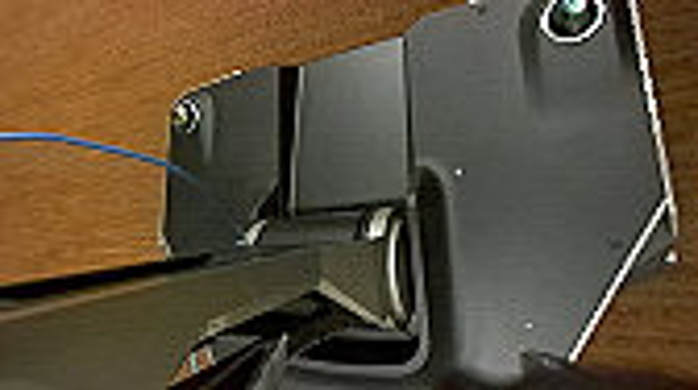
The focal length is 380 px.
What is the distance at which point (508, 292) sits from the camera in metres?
0.379

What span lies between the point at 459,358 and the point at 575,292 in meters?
0.131

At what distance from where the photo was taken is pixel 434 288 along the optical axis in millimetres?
399

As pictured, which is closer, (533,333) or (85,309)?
(85,309)

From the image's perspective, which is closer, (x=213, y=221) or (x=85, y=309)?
(x=85, y=309)

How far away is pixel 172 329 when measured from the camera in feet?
0.531

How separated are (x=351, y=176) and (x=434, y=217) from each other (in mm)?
139

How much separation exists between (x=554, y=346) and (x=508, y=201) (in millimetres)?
147

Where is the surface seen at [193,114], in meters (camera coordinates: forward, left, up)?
(0.596, 0.246, 0.129)

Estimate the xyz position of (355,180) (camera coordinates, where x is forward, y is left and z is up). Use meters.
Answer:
(0.497, -0.010, 0.019)

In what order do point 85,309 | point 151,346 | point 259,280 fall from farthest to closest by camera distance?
point 259,280
point 151,346
point 85,309

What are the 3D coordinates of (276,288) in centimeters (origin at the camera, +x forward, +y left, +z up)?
(22.0, 4.2, -5.5)

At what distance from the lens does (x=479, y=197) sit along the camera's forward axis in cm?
39.8

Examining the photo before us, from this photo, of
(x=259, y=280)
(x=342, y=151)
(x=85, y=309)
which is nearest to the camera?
(x=85, y=309)

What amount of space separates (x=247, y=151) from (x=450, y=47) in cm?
31.3

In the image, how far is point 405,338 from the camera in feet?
1.345

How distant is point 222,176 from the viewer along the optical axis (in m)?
0.570

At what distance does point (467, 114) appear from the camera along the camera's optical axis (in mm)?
419

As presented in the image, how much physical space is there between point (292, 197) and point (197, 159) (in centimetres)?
18.3

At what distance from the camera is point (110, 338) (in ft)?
0.460

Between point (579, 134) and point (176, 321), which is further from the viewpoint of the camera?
point (579, 134)

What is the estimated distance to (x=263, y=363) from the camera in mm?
110

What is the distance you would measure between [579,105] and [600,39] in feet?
0.222
